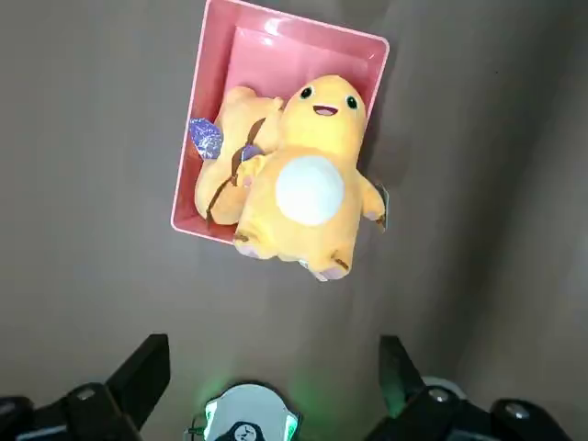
The planar move that aligns the end effector with the yellow doll at (309,197) is 0.019 meters right and 0.051 meters up.
In this image, the depth of the yellow doll at (309,197) is roughly 0.391 meters.
